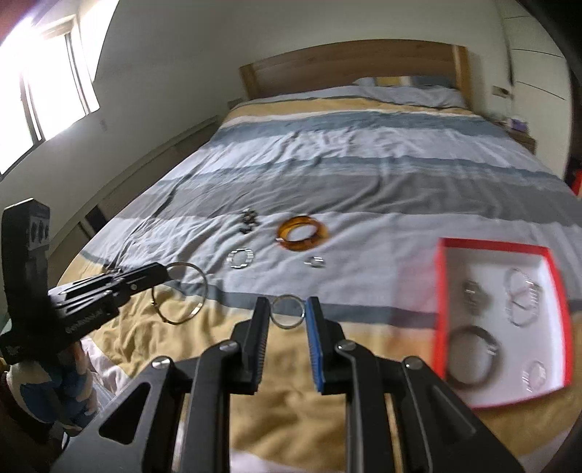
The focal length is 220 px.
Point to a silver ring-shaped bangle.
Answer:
[288,311]

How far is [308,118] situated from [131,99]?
128.1 centimetres

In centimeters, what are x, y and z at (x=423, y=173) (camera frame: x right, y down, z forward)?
(30.4, -16.0, 41.7)

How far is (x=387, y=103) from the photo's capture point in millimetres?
1049

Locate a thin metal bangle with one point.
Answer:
(180, 295)

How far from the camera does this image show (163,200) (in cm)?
64.6

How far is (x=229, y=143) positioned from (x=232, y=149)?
5.92 inches

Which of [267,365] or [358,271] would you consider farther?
[358,271]

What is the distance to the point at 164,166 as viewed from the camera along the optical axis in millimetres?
1478

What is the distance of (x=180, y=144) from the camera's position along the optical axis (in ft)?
5.195

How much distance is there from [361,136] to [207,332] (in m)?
0.735

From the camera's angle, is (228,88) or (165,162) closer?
(165,162)

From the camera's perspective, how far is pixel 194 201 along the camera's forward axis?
570mm

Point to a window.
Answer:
(47,83)

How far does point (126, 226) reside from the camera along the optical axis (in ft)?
1.971

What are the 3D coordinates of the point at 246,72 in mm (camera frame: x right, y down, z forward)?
(-348, -1450, 1450)

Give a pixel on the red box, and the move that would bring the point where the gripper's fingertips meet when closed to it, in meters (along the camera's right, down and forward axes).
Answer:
(442,302), offset (0.167, 0.026, 0.065)

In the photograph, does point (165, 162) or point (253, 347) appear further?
point (165, 162)

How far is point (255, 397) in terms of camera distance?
183 mm

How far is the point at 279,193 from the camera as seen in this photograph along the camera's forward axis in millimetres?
482

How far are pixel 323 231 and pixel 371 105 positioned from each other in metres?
1.116
